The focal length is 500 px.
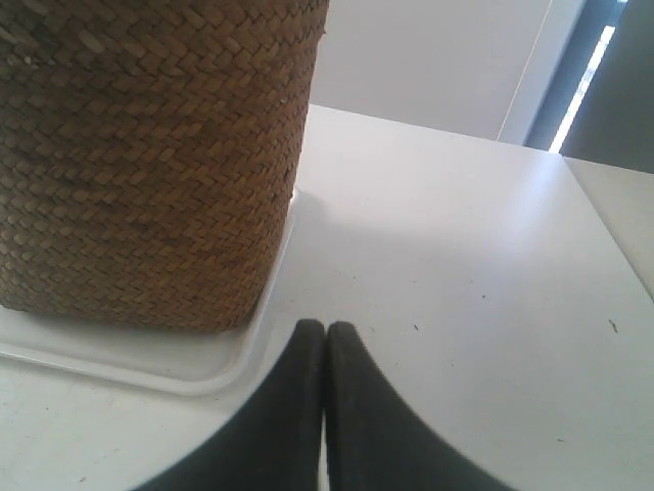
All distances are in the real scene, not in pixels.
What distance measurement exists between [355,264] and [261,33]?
0.242m

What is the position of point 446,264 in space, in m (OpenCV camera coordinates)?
(0.107, 0.033, 0.447)

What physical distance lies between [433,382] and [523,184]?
1.183 ft

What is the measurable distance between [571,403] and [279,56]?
0.290 meters

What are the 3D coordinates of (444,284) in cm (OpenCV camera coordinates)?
(9.9, 4.8, 42.3)

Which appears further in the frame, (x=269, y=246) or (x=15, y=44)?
(x=269, y=246)

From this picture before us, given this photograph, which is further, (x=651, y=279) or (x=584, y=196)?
(x=584, y=196)

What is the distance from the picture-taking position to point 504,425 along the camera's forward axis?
314 mm

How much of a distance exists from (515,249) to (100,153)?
39.0cm

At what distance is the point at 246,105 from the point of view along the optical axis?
23.4 centimetres

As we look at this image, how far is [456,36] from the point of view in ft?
2.841

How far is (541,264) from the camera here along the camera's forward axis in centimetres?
47.2

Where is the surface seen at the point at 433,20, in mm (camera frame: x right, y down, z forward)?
(182, -347, 853)

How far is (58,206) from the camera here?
0.243 meters

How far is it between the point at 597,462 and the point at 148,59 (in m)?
0.328

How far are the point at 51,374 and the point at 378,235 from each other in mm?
282

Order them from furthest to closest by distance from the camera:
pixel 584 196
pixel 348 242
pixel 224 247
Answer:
pixel 584 196, pixel 348 242, pixel 224 247

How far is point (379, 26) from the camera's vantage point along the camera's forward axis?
2.827 feet

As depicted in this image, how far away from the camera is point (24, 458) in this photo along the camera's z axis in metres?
0.249

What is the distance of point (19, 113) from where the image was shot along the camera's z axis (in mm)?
209

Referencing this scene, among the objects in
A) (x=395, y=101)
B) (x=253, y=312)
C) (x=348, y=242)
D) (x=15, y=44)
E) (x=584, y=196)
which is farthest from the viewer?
(x=395, y=101)

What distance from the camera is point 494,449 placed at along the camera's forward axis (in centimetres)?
29.8

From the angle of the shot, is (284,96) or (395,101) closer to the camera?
(284,96)
